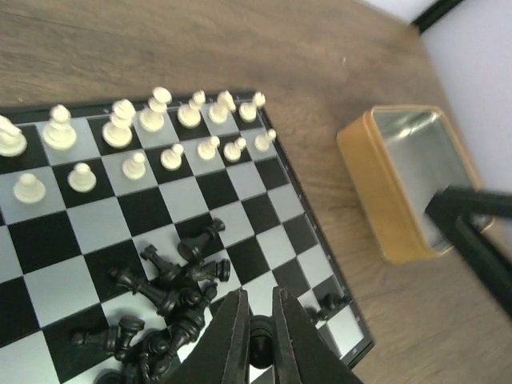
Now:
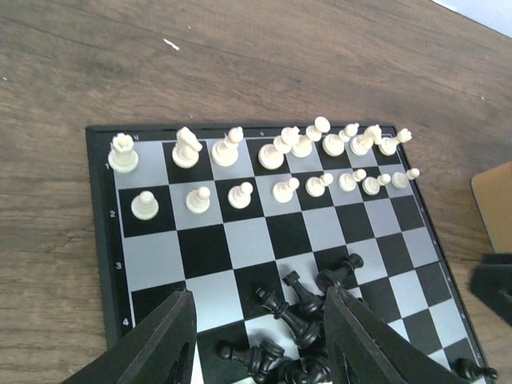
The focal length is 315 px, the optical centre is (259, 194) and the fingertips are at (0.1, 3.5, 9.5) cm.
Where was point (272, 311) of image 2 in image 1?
[129, 288]
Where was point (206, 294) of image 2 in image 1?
[52, 285]
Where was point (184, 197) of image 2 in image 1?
[11, 188]
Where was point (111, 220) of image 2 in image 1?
out of view
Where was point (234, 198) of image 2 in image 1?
[74, 182]
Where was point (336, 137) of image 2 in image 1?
[188, 107]
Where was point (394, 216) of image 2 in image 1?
[259, 177]
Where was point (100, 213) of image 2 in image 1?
out of view
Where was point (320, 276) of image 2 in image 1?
[180, 245]
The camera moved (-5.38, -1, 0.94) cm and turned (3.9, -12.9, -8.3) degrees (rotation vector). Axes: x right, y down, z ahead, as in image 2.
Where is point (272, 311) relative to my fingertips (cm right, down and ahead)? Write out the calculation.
Same point in image 1: (129, 288)
Lens distortion: small
Without the rotation = (129, 288) rotated by (-3.9, 12.9, 8.3) degrees = (191, 291)
Parallax in x = 191 − 272 = -81 px
Pixels from centre = 191 − 259 = -68 px
Depth = (focal length × move right − pixels from centre × move ahead) ÷ parallax = (315 × (-5.38) − (-68) × 0.94) ÷ (-81) = (-1694.7 − (-63.92)) ÷ (-81) = -1630.78 ÷ (-81) = 20.1 cm
Right of the camera = (x − centre x) × depth ÷ focal length = (272 − 259) × 20.1 ÷ 315 = 0.8 cm
Down from the camera = (y − centre y) × depth ÷ focal length = (311 − 194) × 20.1 ÷ 315 = 7.5 cm
Offset = (right, down, depth) − fingertips = (0.8, 7.5, 20.1) − (0.1, 3.5, 9.5) = (0.7, 4.0, 10.6) cm
Would closing now pinch that exact spot? no
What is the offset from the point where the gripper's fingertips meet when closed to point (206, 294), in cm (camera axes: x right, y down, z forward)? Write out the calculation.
Same point in image 1: (52, 285)
Lens distortion: small
Without the rotation = (52, 285) rotated by (-3.9, 12.9, 8.3) degrees = (128, 274)
Parallax in x = 128 − 206 = -78 px
Pixels from centre = 128 − 259 = -131 px
Depth = (focal length × move right − pixels from centre × move ahead) ÷ parallax = (315 × (-5.38) − (-131) × 0.94) ÷ (-78) = (-1694.7 − (-123.14)) ÷ (-78) = -1571.56 ÷ (-78) = 20.1 cm
Right of the camera = (x − centre x) × depth ÷ focal length = (206 − 259) × 20.1 ÷ 315 = -3.4 cm
Down from the camera = (y − centre y) × depth ÷ focal length = (294 − 194) × 20.1 ÷ 315 = 6.4 cm
Offset = (right, down, depth) − fingertips = (-3.4, 6.4, 20.1) − (0.1, 3.5, 9.5) = (-3.5, 2.9, 10.6) cm
Would closing now pinch that exact spot? no
